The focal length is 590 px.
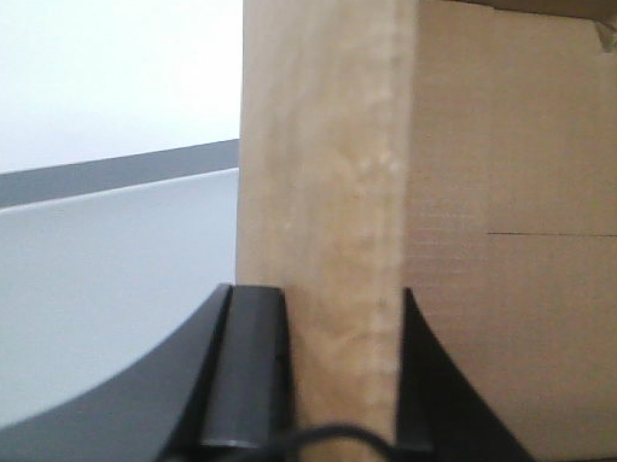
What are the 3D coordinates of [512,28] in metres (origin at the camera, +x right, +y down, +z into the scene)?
(0.119, -0.119, 0.344)

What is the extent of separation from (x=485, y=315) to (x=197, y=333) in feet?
0.933

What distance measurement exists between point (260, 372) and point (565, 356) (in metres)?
0.317

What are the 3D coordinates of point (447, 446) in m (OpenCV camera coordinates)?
(0.016, 0.024, 0.069)

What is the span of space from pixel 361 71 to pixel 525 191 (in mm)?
306

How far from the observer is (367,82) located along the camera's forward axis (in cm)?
7.2

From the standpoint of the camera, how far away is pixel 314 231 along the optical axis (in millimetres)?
87

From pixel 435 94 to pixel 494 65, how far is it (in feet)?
0.133

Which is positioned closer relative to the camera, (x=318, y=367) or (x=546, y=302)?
(x=318, y=367)

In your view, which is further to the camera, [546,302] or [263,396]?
[546,302]

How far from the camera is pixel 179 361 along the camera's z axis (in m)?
0.084

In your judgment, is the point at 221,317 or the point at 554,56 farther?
the point at 554,56

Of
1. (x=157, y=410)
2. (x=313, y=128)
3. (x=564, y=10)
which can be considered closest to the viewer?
(x=157, y=410)

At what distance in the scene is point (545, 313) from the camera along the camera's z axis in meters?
0.354

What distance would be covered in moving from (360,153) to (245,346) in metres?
0.036

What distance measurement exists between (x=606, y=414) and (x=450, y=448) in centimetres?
34.1

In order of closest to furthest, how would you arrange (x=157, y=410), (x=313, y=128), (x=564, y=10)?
(x=157, y=410) → (x=313, y=128) → (x=564, y=10)

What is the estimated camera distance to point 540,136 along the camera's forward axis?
0.355 metres

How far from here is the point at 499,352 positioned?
349 mm

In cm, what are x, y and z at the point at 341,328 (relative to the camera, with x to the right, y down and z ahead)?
(0.4, 1.3, 7.7)

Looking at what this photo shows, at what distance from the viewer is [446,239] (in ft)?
1.137

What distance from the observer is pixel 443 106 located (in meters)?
0.339

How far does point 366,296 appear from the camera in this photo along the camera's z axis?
7.2 cm
